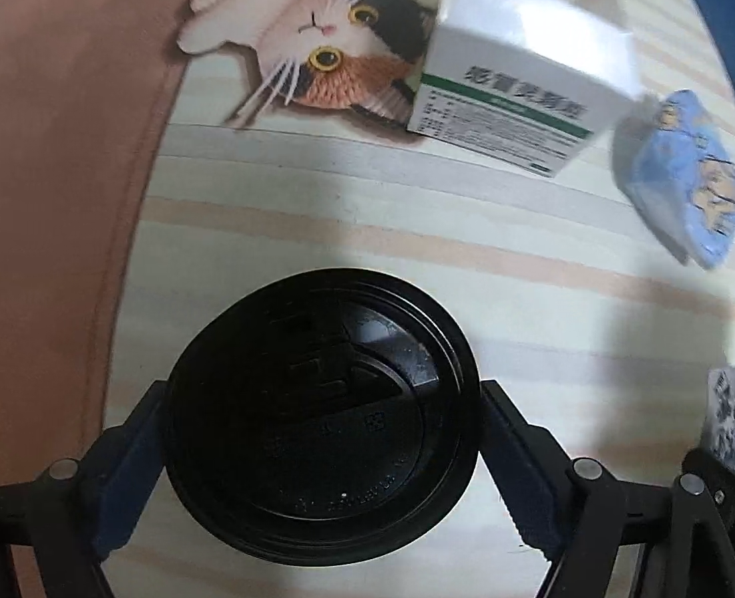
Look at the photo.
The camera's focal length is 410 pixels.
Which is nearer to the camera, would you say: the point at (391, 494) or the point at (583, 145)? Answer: point at (391, 494)
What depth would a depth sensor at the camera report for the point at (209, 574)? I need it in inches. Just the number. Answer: 5.9
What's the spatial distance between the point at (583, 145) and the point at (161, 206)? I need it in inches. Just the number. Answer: 7.4
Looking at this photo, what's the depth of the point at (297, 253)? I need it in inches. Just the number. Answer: 6.6
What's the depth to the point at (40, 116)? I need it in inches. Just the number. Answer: 6.5
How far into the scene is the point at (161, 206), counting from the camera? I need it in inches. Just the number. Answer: 6.5
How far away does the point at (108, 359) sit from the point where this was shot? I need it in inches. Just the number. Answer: 6.2
